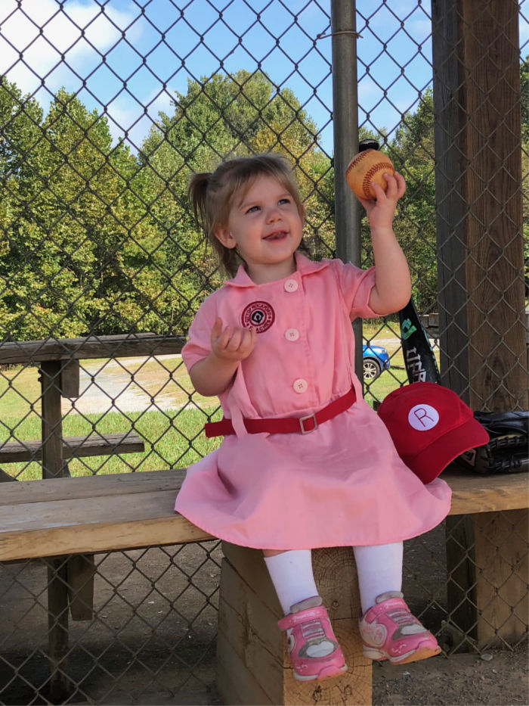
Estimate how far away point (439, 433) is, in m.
1.96
